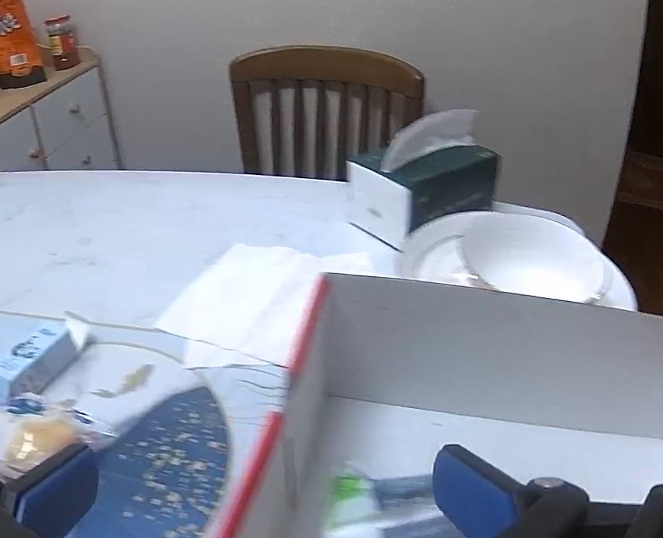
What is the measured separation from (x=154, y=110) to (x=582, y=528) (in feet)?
4.65

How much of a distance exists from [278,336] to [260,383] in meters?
0.05

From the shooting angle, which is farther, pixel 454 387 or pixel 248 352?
pixel 248 352

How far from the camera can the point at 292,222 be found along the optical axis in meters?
0.60

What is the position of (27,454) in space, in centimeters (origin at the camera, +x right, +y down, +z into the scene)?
(-18.0, 10.9, 28.8)

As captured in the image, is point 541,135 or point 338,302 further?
point 541,135

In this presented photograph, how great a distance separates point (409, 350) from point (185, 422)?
163mm

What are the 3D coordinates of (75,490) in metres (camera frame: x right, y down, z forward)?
(-0.056, 0.048, 0.108)

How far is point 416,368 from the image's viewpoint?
364 mm

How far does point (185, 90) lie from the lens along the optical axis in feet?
4.24

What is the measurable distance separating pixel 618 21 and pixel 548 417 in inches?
41.09

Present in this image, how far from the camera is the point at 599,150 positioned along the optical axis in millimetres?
1204

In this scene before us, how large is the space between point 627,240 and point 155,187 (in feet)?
6.34

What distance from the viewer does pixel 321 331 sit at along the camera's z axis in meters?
0.34

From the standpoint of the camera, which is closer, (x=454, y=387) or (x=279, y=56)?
(x=454, y=387)

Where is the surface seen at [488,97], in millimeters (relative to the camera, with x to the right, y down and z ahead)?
(357, -386, 1193)

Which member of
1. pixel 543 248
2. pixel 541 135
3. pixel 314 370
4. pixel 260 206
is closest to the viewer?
pixel 314 370

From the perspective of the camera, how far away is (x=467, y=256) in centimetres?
39.8

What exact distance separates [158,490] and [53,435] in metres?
0.08

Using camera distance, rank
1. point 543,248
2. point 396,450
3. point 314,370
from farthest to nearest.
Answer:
point 543,248 → point 396,450 → point 314,370

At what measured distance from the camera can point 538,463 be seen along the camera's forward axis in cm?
34.3

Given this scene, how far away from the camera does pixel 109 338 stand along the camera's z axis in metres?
0.45

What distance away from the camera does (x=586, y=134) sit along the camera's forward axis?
3.910 ft
